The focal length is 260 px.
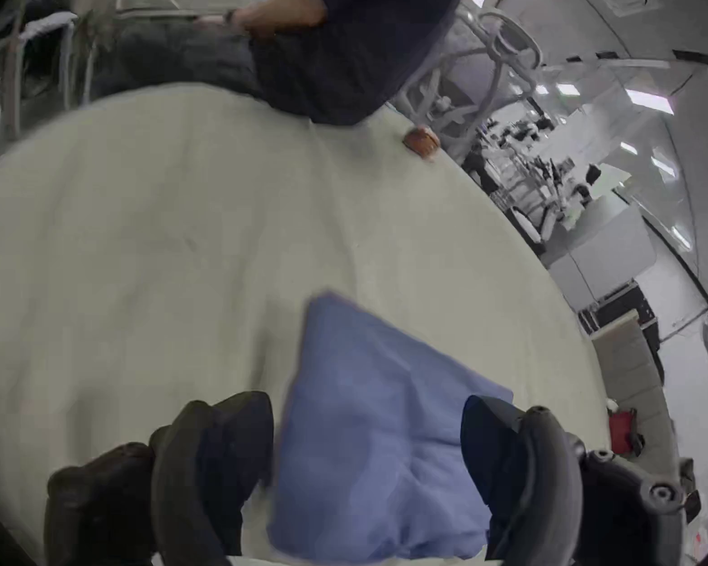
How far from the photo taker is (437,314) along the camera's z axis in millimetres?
288

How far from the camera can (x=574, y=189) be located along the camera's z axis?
1970mm

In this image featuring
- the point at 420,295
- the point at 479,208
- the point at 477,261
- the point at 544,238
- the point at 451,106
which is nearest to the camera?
the point at 420,295

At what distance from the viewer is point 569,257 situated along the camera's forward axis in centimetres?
241.7

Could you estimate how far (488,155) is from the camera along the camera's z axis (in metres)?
2.771

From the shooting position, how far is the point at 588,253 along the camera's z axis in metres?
2.244

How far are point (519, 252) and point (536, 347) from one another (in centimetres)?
41.2

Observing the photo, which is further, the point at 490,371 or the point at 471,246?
the point at 471,246

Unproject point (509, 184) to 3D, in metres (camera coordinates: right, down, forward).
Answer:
(2.100, -1.358, 2.907)

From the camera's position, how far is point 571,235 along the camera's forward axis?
8.103 ft

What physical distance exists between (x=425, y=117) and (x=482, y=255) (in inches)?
33.01

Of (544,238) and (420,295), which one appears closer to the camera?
(420,295)

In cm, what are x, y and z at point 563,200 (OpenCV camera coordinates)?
(222.8, -89.4, 205.1)

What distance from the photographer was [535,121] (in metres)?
2.285

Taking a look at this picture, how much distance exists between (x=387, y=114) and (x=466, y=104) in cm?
47.8

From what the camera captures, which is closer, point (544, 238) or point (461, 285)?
point (461, 285)

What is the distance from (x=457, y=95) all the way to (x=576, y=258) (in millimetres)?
2797

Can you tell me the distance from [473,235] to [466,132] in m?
0.795

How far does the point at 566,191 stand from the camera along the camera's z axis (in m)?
2.023

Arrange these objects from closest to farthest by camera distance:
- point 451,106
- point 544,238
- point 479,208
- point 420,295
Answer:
1. point 420,295
2. point 479,208
3. point 451,106
4. point 544,238

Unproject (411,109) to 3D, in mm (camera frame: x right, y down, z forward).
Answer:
(250, -780, 966)

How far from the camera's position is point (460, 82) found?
0.793 meters

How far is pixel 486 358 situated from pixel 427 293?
12.3cm
